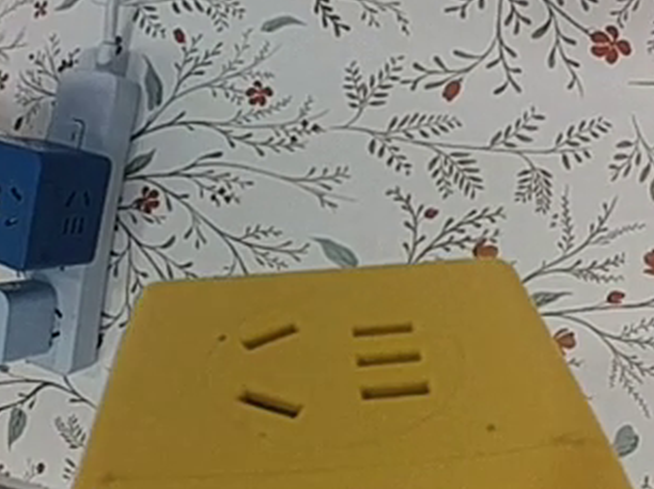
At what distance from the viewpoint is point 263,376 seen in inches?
3.41

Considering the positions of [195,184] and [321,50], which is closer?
[321,50]

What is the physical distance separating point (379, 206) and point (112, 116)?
153 millimetres

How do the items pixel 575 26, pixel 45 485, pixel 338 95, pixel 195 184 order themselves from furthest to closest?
pixel 45 485, pixel 195 184, pixel 338 95, pixel 575 26

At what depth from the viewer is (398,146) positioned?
0.354m

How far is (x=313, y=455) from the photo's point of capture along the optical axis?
0.074 m

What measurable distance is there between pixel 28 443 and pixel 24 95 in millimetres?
226

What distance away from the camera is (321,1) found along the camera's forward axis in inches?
14.39

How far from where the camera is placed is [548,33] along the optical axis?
0.328 metres

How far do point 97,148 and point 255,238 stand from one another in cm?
10.0

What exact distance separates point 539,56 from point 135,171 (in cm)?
22.9

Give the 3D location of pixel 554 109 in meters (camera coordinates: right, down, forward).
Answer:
(0.107, -0.063, 0.328)

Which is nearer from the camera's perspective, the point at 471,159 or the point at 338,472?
the point at 338,472

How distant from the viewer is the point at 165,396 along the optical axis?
85mm

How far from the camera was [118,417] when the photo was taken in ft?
0.267

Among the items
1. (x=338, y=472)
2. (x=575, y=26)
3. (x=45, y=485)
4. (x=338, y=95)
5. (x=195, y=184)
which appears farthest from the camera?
(x=45, y=485)

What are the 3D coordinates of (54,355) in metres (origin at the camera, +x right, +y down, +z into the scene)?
(-0.157, 0.064, 0.397)

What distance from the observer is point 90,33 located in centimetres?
41.5

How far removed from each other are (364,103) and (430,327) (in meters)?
0.278

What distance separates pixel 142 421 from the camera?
0.081 meters

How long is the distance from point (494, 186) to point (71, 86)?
23.7 centimetres

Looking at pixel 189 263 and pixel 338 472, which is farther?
pixel 189 263

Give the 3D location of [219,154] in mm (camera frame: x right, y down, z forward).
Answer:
(-58, -48, 387)
